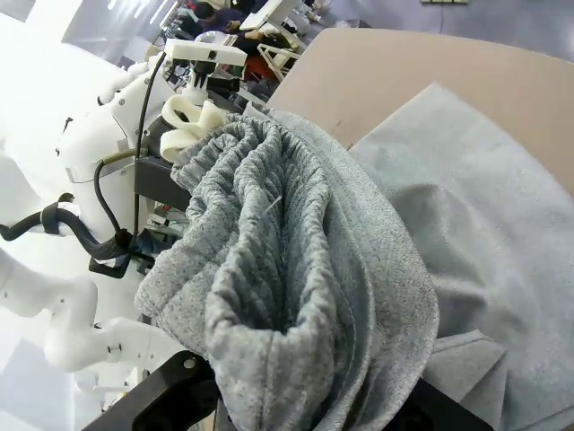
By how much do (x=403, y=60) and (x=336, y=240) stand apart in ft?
1.170

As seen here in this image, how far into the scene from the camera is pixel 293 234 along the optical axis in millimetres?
105

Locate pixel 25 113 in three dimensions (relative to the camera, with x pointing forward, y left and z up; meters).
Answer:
(2.783, 3.088, 1.312)

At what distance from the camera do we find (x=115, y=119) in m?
0.283

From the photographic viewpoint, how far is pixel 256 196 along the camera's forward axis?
11.0 centimetres

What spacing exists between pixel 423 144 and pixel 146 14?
584.2 cm

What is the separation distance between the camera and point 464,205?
23.1 cm

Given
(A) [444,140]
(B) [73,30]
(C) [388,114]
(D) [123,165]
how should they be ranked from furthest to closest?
(B) [73,30] → (C) [388,114] → (D) [123,165] → (A) [444,140]

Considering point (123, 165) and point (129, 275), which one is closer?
point (123, 165)

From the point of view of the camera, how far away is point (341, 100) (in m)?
0.444

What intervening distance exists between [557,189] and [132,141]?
365 millimetres

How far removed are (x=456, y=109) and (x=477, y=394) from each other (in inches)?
9.70

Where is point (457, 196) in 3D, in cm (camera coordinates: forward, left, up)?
(23.9, -13.8, 2.3)

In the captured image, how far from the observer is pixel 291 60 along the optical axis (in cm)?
255.0

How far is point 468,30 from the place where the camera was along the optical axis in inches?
53.84

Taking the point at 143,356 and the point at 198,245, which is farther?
the point at 143,356

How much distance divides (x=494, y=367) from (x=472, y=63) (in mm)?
282

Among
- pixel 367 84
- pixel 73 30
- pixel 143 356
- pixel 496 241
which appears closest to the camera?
pixel 496 241

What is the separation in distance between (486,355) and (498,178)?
13.4 cm

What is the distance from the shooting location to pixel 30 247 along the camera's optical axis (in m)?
2.356

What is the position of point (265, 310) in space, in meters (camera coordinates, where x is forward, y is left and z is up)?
(0.091, 0.006, -0.024)

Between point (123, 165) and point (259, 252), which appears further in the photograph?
point (123, 165)

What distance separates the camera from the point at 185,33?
309.5cm
